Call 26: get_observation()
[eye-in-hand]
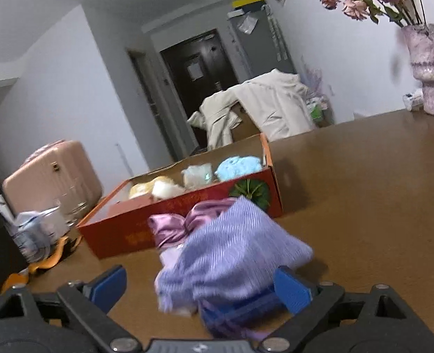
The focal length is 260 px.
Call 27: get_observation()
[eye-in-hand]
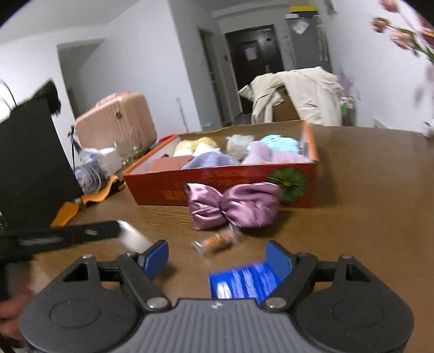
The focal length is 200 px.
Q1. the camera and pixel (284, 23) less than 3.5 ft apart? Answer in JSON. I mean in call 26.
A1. {"result": false}

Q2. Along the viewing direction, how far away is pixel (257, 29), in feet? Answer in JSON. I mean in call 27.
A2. {"result_ft": 10.8}

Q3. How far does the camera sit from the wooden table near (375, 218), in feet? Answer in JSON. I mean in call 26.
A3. {"result_ft": 0.8}

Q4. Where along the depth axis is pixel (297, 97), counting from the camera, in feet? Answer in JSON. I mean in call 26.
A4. {"result_ft": 3.6}

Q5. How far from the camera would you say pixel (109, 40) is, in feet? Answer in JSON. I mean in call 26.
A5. {"result_ft": 9.3}

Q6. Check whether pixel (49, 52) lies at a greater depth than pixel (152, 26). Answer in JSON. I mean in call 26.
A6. {"result": false}

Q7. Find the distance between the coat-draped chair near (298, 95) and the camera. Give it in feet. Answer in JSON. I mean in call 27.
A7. {"result_ft": 3.1}

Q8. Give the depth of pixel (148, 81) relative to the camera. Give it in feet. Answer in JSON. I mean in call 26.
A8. {"result_ft": 13.1}

